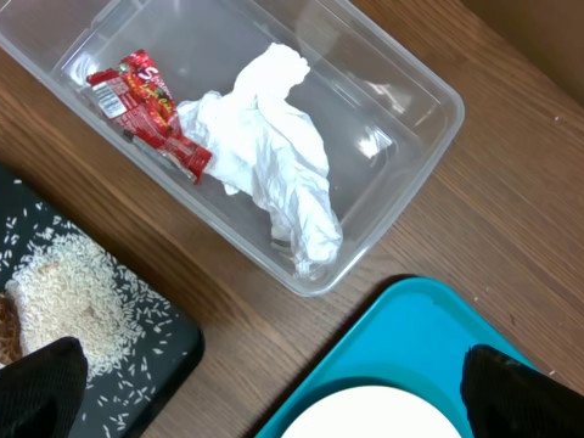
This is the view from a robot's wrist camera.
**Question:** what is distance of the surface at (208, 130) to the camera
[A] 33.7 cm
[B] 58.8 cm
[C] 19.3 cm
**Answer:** A

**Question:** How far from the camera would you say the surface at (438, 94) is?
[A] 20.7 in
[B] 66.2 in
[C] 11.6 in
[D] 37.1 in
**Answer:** C

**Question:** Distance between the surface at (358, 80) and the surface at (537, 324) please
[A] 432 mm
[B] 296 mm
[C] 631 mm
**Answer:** B

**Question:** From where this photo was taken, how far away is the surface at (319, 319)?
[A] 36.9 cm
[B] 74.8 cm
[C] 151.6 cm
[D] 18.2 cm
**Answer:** A

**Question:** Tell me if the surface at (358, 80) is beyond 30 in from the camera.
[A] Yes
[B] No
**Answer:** B

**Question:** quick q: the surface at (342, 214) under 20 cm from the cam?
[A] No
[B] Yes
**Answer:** A

